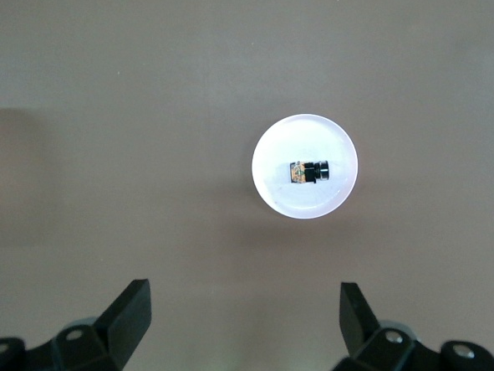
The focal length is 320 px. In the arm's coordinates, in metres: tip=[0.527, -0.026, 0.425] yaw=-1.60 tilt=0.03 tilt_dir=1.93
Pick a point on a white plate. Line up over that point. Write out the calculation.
White plate: pixel (299, 137)
Where the gripper would land: (267, 175)
Gap right in the picture ≈ 0.058 m
Gap up in the picture ≈ 0.067 m
Picture right, in the arm's axes = (cos(yaw), sin(yaw)) = (cos(-1.60), sin(-1.60)) = (-0.029, -1.000)
Picture up, in the arm's axes = (-sin(yaw), cos(yaw)) = (1.000, -0.029)
Move = gap right × picture right + gap up × picture up = 0.058 × (-0.029, -1.000) + 0.067 × (1.000, -0.029) = (0.065, -0.060) m
Goal = tip + move = (0.527, -0.026) + (0.065, -0.060) = (0.592, -0.086) m
Length of the move = √(0.065² + (-0.060)²) = 0.088 m
Lined up already (within 0.02 m)? 0.088 ≥ 0.02, so no
